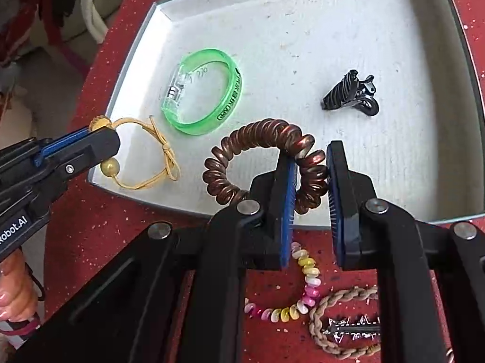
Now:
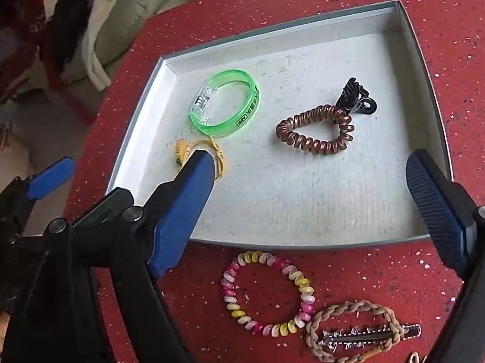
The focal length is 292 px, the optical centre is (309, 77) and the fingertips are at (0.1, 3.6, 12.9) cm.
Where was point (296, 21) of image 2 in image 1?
out of view
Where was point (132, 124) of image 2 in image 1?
[122, 74]
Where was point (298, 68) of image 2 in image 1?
[307, 11]
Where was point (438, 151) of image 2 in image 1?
[471, 114]
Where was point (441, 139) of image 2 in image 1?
[475, 100]
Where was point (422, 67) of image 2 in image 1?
[452, 15]
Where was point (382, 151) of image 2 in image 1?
[403, 108]
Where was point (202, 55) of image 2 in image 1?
out of view
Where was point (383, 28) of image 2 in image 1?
out of view
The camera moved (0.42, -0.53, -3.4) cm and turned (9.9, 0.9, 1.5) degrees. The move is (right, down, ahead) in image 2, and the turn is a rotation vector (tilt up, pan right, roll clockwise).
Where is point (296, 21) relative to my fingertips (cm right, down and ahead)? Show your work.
Match in image 1: out of view, so can't triangulate
Depth ≈ 29.1 cm
Right of the camera = (x − centre x) × depth / focal length = (296 − 309) × 29.1 / 292 = -1.3 cm
Down from the camera = (y − centre y) × depth / focal length = (21 − 77) × 29.1 / 292 = -5.6 cm
From the fingertips = (right, down, depth) − fingertips = (-1.3, -5.6, 29.1) − (0.1, 3.6, 12.9) = (-1.4, -9.2, 16.2) cm
Would closing now pinch that exact spot? no
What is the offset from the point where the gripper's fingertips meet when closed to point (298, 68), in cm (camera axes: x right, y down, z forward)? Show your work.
Match in image 1: (307, 11)
Lens distortion: small
Corrected for the turn = (307, 11) rotated by (-9.9, -0.9, -1.5) degrees = (301, 63)
Disparity in y = 63 − 68 = -5 px, too small to triangulate
Depth ≈ 29.2 cm
Right of the camera = (x − centre x) × depth / focal length = (298 − 309) × 29.2 / 292 = -1.1 cm
Down from the camera = (y − centre y) × depth / focal length = (68 − 77) × 29.2 / 292 = -0.9 cm
From the fingertips = (right, down, depth) − fingertips = (-1.1, -0.9, 29.2) − (0.1, 3.6, 12.9) = (-1.2, -4.5, 16.3) cm
Would closing now pinch that exact spot? no
